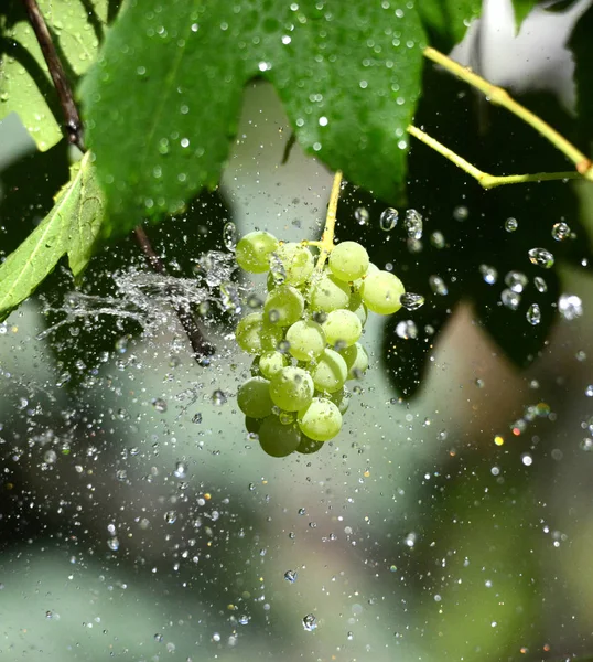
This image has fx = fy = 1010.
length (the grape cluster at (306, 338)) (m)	0.08
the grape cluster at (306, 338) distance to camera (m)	0.35
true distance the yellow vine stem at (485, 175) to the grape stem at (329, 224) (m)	0.06
